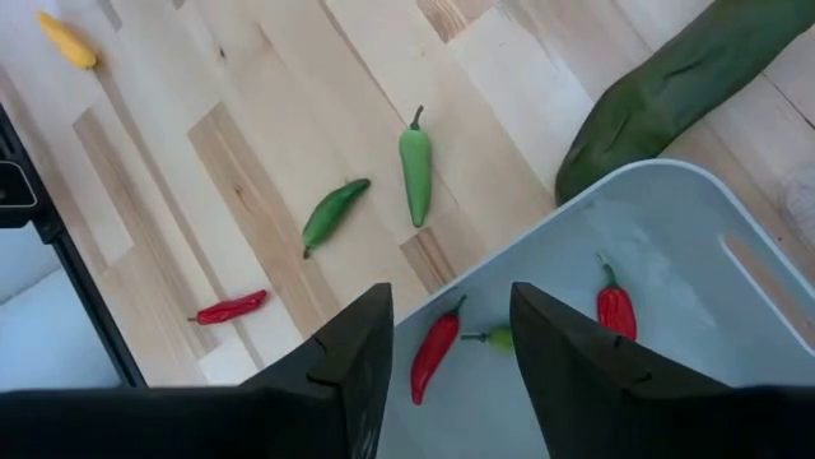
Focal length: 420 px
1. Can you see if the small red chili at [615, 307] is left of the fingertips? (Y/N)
N
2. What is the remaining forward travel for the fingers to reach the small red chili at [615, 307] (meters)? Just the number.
0.080
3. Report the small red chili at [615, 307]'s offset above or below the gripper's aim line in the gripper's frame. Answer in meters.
0.049 down
